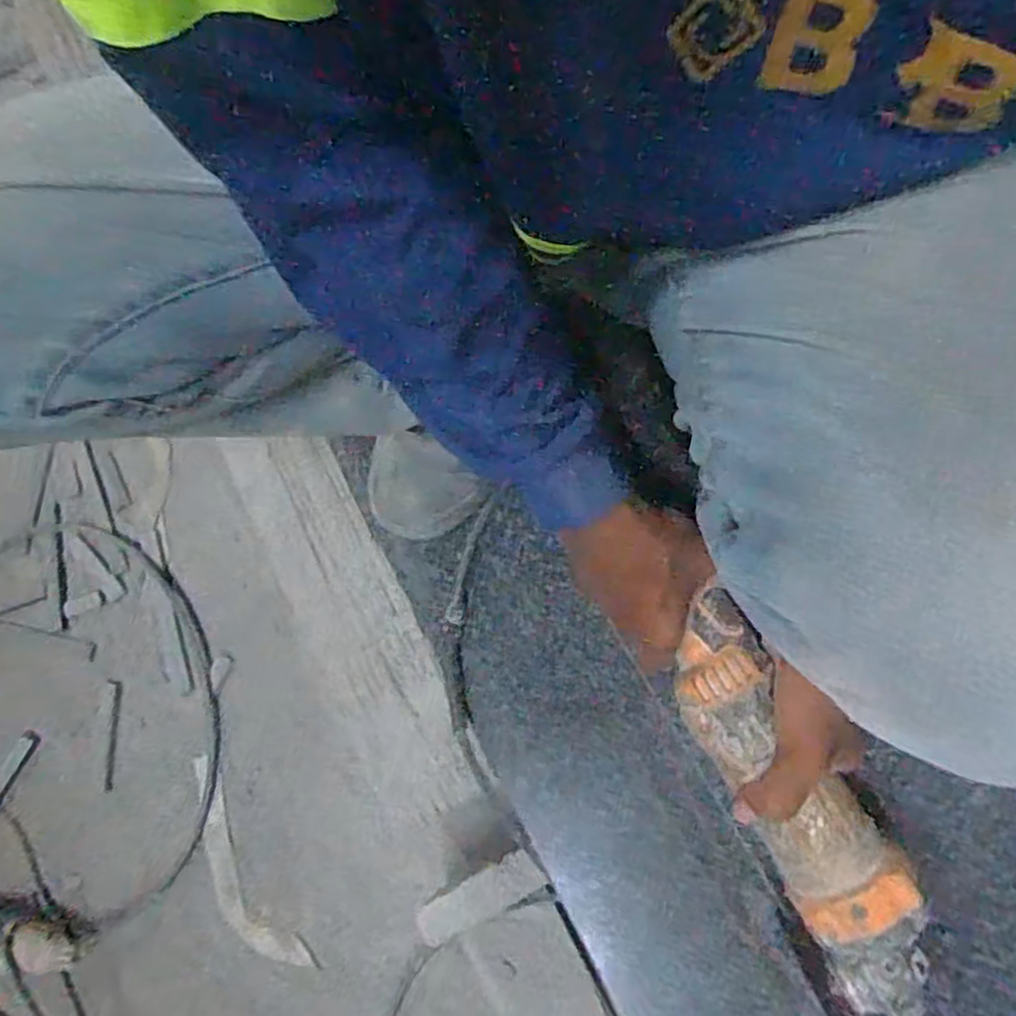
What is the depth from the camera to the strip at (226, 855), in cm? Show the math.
Edge pixels: (194, 760), (305, 967)
Physical size across the line of sight ≈ 23.3 cm
Size in the image = √((305 − 194)² + (967 − 760)²) = 235 px
Focal length ≈ 720 px
Distance from the camera = focal length × physical size ÷ size in the image = 720 × 23.3 ÷ 235 = 71.4 cm
